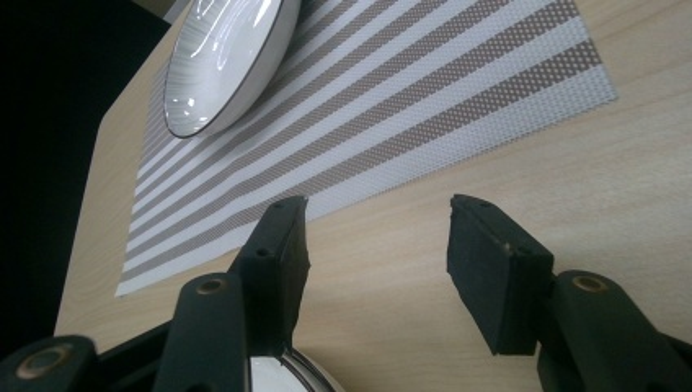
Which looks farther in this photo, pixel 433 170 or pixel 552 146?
pixel 433 170

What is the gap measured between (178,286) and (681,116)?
0.323 meters

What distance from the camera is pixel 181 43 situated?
34.3cm

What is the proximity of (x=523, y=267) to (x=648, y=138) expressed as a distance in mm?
81

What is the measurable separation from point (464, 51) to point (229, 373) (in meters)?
0.160

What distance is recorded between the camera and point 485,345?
0.418 feet

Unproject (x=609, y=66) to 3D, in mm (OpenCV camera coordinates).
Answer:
(91, -45, 121)

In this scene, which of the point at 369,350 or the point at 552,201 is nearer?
the point at 552,201

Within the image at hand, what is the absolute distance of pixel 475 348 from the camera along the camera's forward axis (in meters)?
0.129

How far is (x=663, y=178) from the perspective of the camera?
0.345ft

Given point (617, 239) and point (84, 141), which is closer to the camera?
point (617, 239)

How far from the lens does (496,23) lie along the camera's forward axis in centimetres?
15.3

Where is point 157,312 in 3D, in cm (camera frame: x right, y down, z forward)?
(-16.8, 10.5, 31.5)

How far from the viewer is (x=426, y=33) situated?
0.586 ft

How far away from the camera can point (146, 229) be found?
37.8 centimetres

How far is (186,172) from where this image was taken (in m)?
0.337

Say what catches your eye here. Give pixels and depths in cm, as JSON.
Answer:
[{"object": "placemat", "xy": [392, 115], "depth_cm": 18.2}]

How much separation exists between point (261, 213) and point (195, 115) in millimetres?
126
